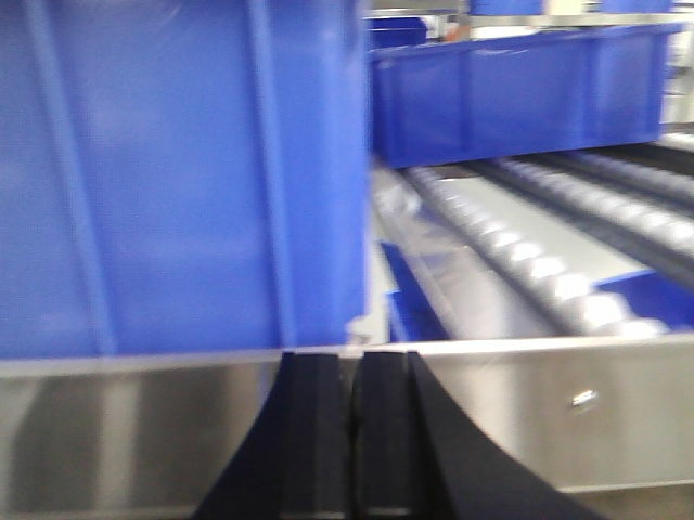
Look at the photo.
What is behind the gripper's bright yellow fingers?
The fingers are black, not yellow; a metal edge is behind them.
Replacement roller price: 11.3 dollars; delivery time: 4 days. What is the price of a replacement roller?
A replacement roller costs 11.3 dollars.
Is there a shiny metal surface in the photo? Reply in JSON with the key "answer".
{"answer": "yes"}
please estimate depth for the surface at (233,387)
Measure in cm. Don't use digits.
Twenty-one centimetres
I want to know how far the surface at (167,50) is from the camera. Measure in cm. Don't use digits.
Eighteen centimetres
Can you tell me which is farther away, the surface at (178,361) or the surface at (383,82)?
The surface at (383,82)
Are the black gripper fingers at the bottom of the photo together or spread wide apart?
Together
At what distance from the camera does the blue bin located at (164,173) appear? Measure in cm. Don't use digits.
Twenty centimetres
